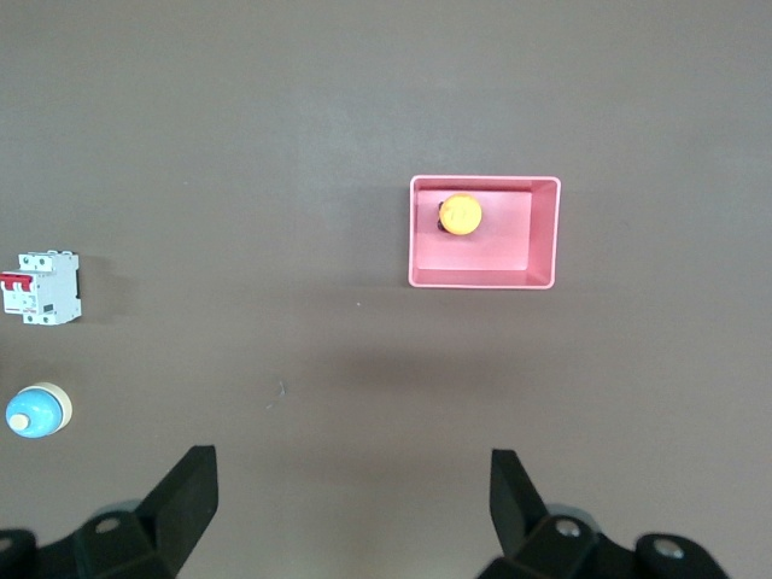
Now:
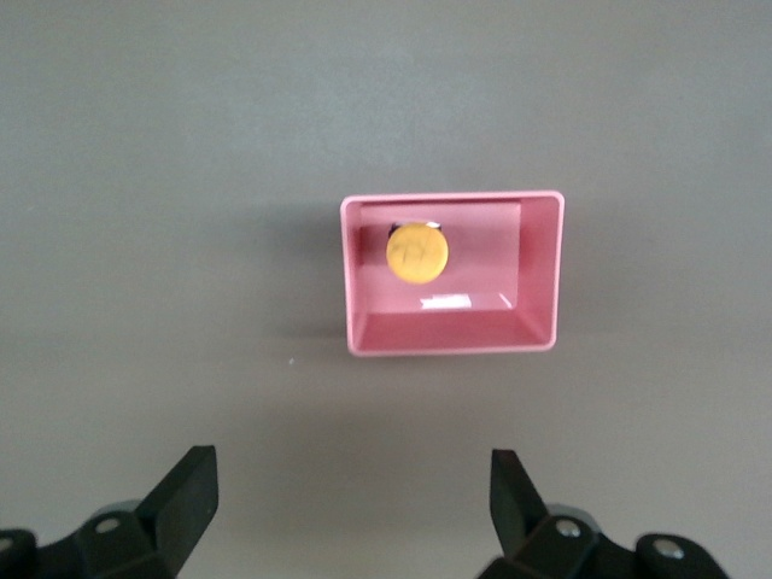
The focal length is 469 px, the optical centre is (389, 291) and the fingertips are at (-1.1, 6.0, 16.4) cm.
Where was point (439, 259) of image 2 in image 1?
[475, 219]
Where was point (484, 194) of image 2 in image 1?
[506, 178]
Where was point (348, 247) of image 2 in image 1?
[413, 209]
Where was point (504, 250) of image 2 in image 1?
[519, 225]
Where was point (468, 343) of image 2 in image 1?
[492, 282]
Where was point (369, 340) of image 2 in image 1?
[423, 277]
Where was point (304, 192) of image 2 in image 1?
[378, 178]
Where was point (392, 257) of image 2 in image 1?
[444, 216]
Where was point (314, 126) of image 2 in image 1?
[388, 133]
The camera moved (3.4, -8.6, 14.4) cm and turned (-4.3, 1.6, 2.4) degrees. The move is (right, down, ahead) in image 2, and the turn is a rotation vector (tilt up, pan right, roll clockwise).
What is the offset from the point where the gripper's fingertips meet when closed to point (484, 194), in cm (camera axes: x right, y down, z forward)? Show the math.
In image 1: (506, 178)
Lens distortion: small
With the camera's turn undone = (506, 178) rotated by (4.3, -1.6, -2.4) degrees = (489, 136)
Shift in y = 136 - 194 = -58 px
Pixels from centre = 136 - 291 = -155 px
Depth = (focal length * move down - pixels from centre * move ahead) / shift = (469 * (-8.6) - (-155) * 14.4) / (-58) = (-4033.4 - (-2232)) / (-58) = -1801.4 / (-58) = 31.1 cm
Right of the camera = (x - centre x) * depth / focal length = (484 - 389) * 31.1 / 469 = 6.3 cm
Down from the camera = (y - centre y) * depth / focal length = (194 - 291) * 31.1 / 469 = -6.4 cm
From the fingertips = (right, down, depth) - fingertips = (6.3, -6.4, 31.1) - (-1.1, 6.0, 16.4) = (7.4, -12.4, 14.7) cm
Between the fingers? no
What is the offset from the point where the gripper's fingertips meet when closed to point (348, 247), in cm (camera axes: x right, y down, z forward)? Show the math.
In image 1: (413, 209)
Lens distortion: small
With the camera's turn undone = (413, 209) rotated by (4.3, -1.6, -2.4) degrees = (396, 172)
Shift in y = 172 - 247 = -75 px
Pixels from centre = 172 - 291 = -119 px
Depth = (focal length * move down - pixels from centre * move ahead) / shift = (469 * (-8.6) - (-119) * 14.4) / (-75) = (-4033.4 - (-1713.6)) / (-75) = -2319.8 / (-75) = 30.9 cm
Right of the camera = (x - centre x) * depth / focal length = (348 - 389) * 30.9 / 469 = -2.7 cm
Down from the camera = (y - centre y) * depth / focal length = (247 - 291) * 30.9 / 469 = -2.9 cm
From the fingertips = (right, down, depth) - fingertips = (-2.7, -2.9, 30.9) - (-1.1, 6.0, 16.4) = (-1.6, -8.9, 14.5) cm
Between the fingers? no
